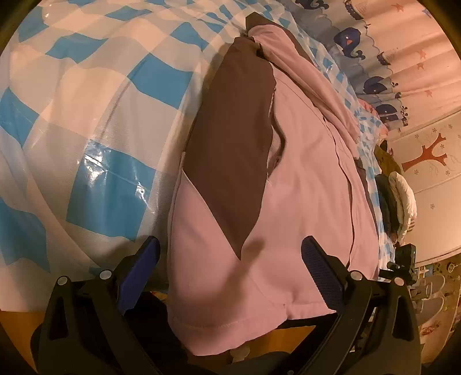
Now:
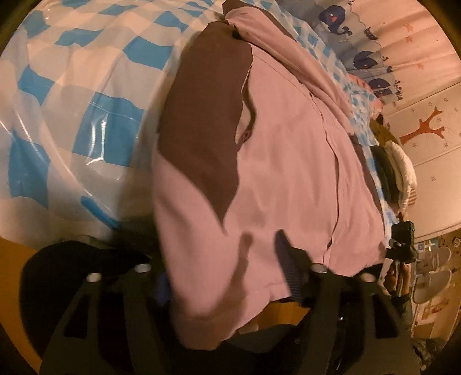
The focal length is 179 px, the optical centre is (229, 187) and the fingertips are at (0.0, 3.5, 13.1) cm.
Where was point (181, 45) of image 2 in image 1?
[201, 72]
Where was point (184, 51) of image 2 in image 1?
[207, 78]
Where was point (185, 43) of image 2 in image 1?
[206, 69]
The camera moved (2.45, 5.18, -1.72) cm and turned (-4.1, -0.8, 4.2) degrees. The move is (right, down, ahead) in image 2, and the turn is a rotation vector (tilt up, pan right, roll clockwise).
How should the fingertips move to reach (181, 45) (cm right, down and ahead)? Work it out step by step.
In image 1: (201, 72)
Lens distortion: too large to triangulate
Depth by eye ≈ 18.4 cm
Right of the camera ≈ -6.9 cm
Down from the camera ≈ -20.0 cm
Offset = (right, down, depth) − fingertips = (-6.9, -20.0, 18.4) − (0.0, 3.5, 13.1) = (-6.9, -23.5, 5.3) cm
Between the fingers? no
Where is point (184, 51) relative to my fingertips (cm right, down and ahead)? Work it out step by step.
In image 1: (207, 78)
Lens distortion: too large to triangulate
Depth by eye ≈ 18.3 cm
Right of the camera ≈ -6.1 cm
Down from the camera ≈ -18.3 cm
Offset = (right, down, depth) − fingertips = (-6.1, -18.3, 18.3) − (0.0, 3.5, 13.1) = (-6.1, -21.8, 5.2) cm
Between the fingers? no
